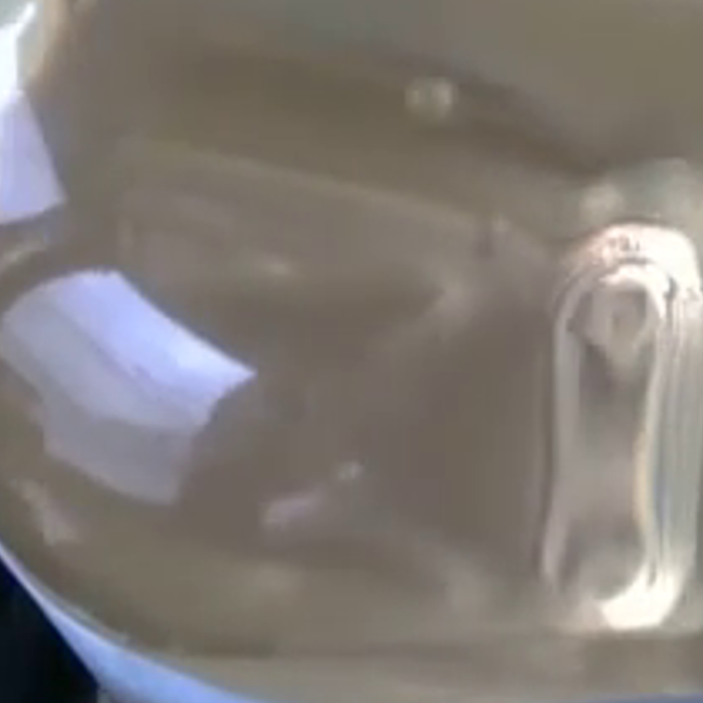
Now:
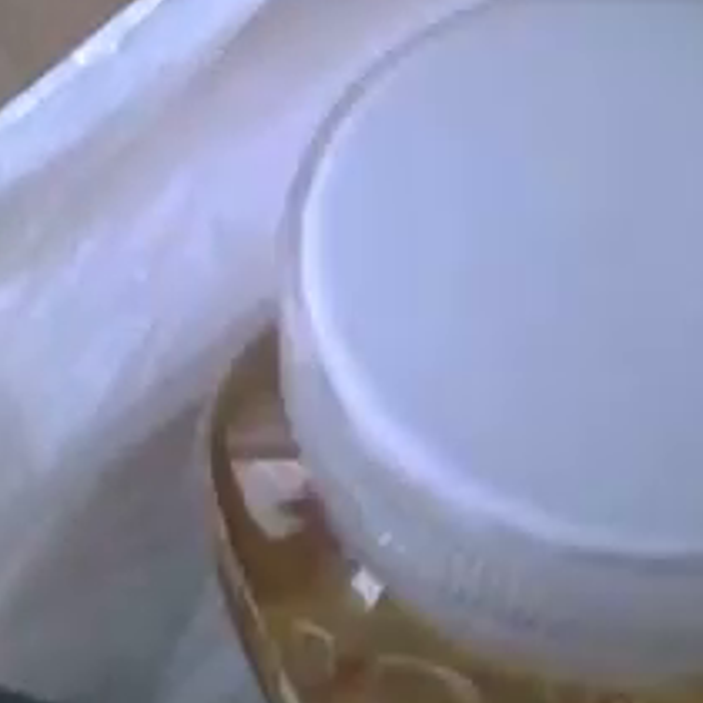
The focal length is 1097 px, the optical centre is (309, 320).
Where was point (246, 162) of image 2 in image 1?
out of view
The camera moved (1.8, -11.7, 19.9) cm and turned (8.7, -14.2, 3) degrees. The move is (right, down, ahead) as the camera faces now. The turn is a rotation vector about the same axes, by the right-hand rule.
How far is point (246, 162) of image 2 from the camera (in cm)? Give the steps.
In image 1: out of view, so can't triangulate
Depth by eye ≈ 20.2 cm
